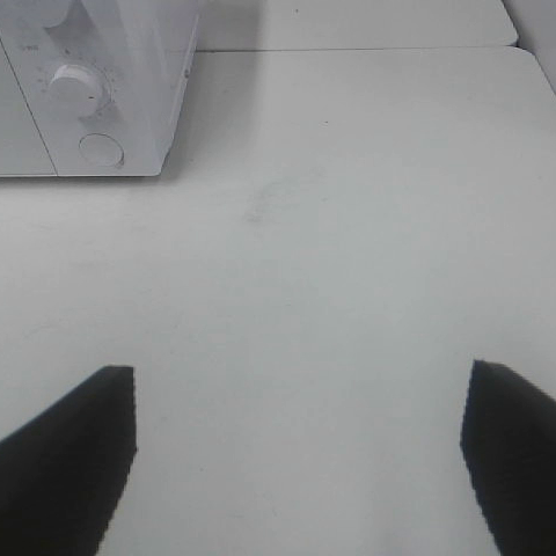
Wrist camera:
Suppose the robot wants the microwave at [49, 87] to leave its view as fast as possible. Should it rotate the camera left or right? right
If the image were rotated by four quarter turns, would the microwave at [49, 87] sit on the left or right? left
